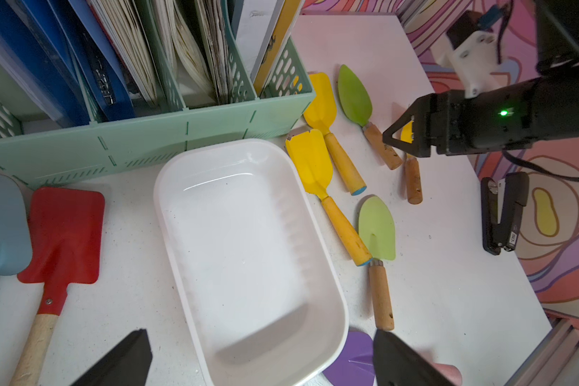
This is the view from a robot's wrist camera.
### Which of the yellow shovel at (x=306, y=149) or the red shovel at (x=67, y=212) would come nearer the other if slid rightward in the camera's view?
the red shovel

### If a sheet slid horizontally across the camera's lens and covered the red shovel at (x=67, y=212) before the yellow shovel at (x=306, y=149), which side did it come in from, left or right?
left

### If you set aside whichever of the red shovel at (x=67, y=212) and the yellow shovel at (x=306, y=149) is farther from the camera, is the red shovel at (x=67, y=212) what remains?
yes

